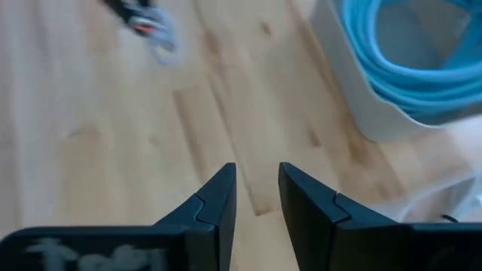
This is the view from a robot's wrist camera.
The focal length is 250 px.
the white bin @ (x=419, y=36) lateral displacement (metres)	0.20 right
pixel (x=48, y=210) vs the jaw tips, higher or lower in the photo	lower
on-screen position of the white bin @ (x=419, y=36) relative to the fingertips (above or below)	above
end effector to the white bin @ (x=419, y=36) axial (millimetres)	208
